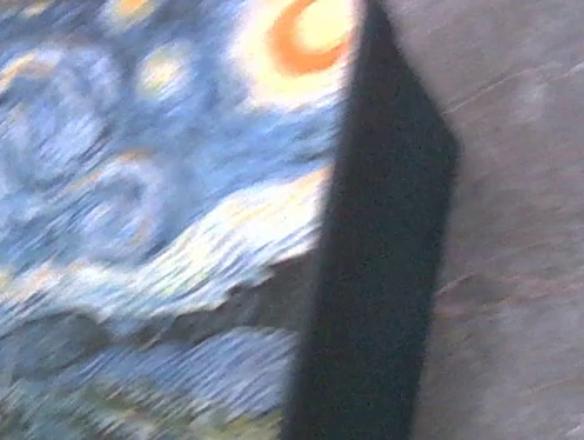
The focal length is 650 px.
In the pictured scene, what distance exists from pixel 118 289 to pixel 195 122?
1.55 inches

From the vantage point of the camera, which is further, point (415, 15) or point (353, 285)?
point (415, 15)

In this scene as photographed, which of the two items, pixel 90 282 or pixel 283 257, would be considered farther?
pixel 90 282

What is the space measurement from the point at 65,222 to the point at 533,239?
12.1 centimetres

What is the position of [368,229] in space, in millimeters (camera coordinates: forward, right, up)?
(139, 16, -2)

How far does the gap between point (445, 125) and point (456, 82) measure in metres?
0.022

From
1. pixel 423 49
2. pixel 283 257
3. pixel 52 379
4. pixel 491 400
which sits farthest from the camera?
pixel 423 49

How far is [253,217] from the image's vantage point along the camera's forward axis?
5.10 inches

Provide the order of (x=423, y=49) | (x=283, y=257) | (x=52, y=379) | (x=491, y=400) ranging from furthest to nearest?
(x=423, y=49) > (x=491, y=400) > (x=52, y=379) > (x=283, y=257)

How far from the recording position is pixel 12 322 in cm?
15.5

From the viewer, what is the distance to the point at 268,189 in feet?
0.427

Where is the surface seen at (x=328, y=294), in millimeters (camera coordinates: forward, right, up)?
(124, 7, -14)

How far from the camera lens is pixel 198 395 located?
0.403 feet

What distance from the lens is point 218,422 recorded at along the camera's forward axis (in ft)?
0.390

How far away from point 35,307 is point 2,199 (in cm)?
3.3

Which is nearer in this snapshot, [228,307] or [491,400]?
[228,307]

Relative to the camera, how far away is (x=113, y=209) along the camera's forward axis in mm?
149

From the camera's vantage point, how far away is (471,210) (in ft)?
0.612

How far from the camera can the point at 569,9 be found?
19.1 centimetres

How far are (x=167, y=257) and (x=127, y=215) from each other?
1.6 centimetres

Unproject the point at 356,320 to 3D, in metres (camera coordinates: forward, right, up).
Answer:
(0.137, 0.014, -0.022)

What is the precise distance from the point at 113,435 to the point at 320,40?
90 millimetres

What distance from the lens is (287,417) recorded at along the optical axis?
0.114 metres
